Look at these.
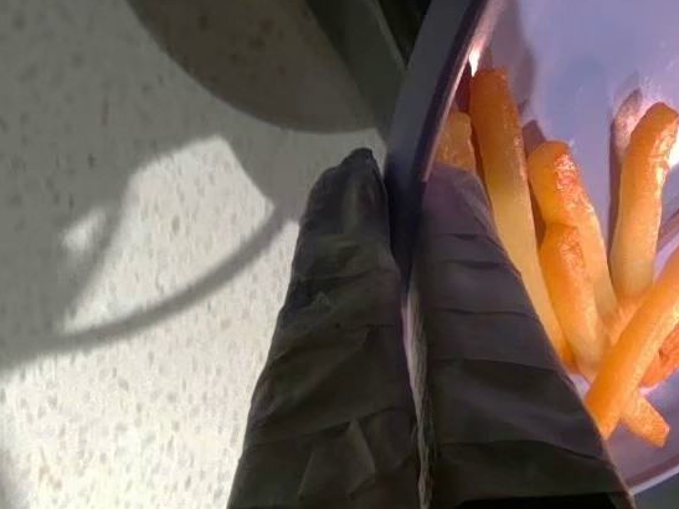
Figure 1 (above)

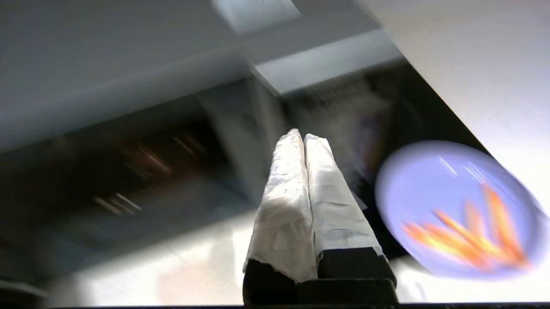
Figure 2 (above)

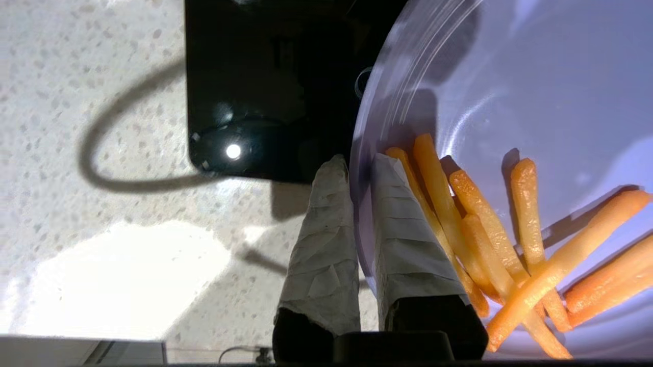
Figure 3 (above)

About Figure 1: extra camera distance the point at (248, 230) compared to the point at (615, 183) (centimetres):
6.4
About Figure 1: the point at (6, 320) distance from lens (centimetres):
20.0
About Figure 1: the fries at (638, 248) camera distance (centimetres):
17.0
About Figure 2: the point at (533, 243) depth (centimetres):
35.5
